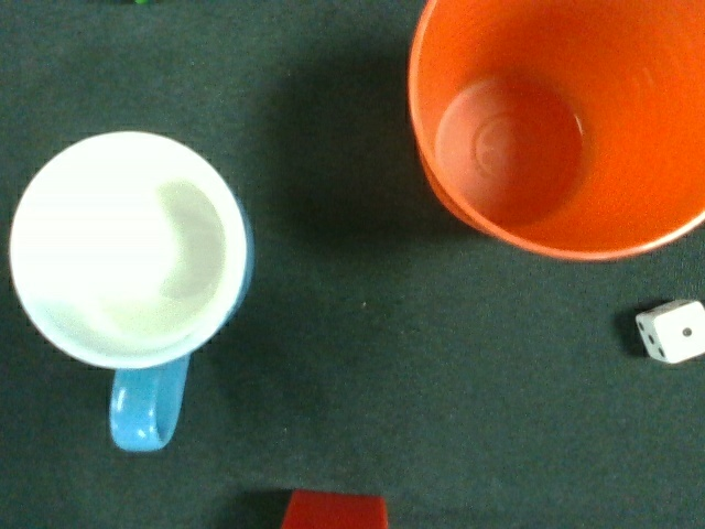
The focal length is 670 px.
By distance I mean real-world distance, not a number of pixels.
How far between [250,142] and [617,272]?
0.433 ft

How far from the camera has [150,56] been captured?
23.0cm

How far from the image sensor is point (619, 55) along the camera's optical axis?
18.9 centimetres

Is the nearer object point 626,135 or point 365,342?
point 626,135

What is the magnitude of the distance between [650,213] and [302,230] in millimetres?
111

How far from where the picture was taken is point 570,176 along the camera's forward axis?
225mm

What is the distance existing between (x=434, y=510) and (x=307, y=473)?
45mm

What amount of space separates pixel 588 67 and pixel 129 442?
6.77 inches

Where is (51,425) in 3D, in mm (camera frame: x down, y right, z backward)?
(55, -103, -231)

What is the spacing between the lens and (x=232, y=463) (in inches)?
9.05

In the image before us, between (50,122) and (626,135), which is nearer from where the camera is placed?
(626,135)

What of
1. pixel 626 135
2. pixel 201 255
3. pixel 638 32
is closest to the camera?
pixel 638 32

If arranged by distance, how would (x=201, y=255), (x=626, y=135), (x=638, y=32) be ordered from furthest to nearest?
(x=201, y=255)
(x=626, y=135)
(x=638, y=32)

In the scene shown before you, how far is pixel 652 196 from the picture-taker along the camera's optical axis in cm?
17.1

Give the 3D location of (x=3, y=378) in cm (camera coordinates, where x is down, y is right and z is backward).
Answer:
(3.9, -12.0, -23.1)

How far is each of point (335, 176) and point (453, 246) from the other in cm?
4.7

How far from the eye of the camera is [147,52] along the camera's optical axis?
230mm

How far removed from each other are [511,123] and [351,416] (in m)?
0.11

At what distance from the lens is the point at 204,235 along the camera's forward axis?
0.726 ft

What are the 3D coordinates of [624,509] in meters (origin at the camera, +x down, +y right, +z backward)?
(0.082, 0.091, -0.228)

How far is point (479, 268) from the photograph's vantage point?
229mm

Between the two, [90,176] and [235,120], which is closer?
[90,176]

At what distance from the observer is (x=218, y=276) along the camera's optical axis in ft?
0.72
